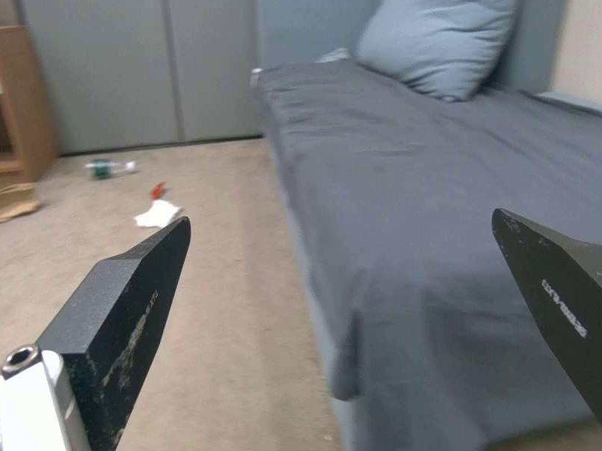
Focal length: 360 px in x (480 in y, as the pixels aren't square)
[request] Quick one: the spot at pixel (227, 293) nearer the lens than the spot at pixel (152, 149)? Return a boolean.
[reply] True
[request] How far from the camera would you say the spot at pixel (414, 136) is (cm)?
[reply] Roughly 67.8 centimetres
[request] Length of the straight line joining the spot at pixel (209, 151) and the spot at pixel (414, 136) (cm)?
[reply] Roughly 115.6 centimetres
